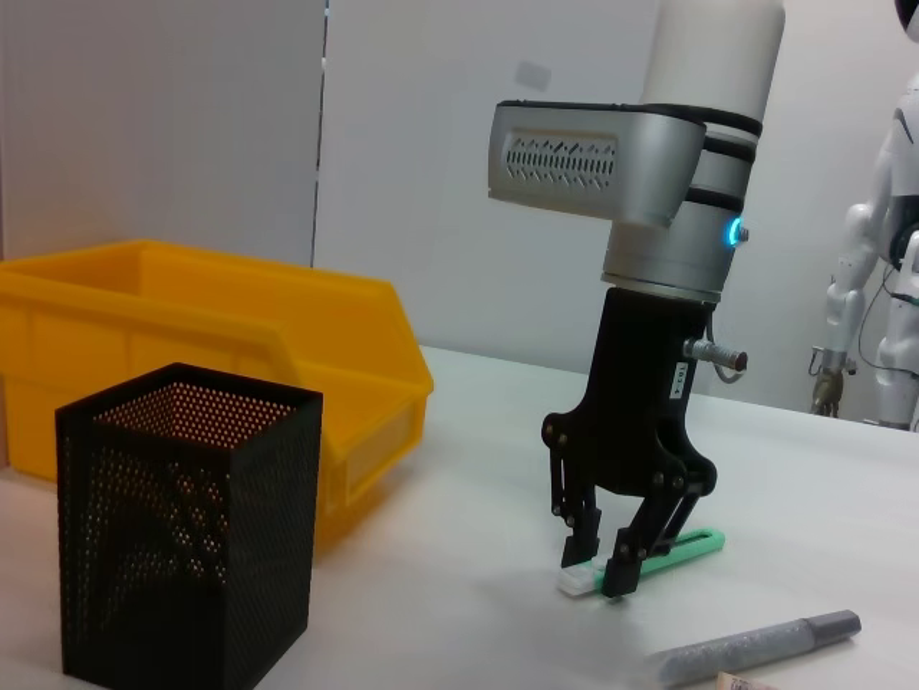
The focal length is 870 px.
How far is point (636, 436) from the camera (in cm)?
39.3
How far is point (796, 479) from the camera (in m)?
0.618
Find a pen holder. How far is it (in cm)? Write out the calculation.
Location: (190, 463)
Edge pixels: (59, 526), (312, 526)
Span in the image = 312 - 59 = 253 px
Real span ≈ 9.6 cm
Depth = focal length · real span / span in the image = 870 · 9.6 / 253 = 33.0 cm
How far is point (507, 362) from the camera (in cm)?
83.0
